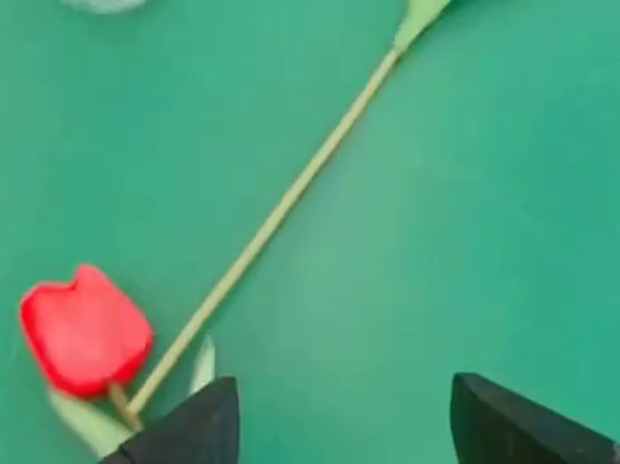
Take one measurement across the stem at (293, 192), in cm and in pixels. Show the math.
True size: about 19.5 cm
Opposite edges: (130, 411), (400, 50)
Apparent size = sqrt((400 - 130)^2 + (411 - 50)^2) = 451 px
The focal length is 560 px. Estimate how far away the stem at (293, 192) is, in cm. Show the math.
Depth = focal length * true size / apparent size = 560 * 19.5 / 451 = 24.2 cm
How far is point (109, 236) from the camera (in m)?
0.226
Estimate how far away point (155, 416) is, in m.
0.212
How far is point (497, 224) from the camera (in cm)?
24.3
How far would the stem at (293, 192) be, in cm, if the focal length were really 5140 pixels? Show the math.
Depth = focal length * true size / apparent size = 5140 * 19.5 / 451 = 222.2 cm
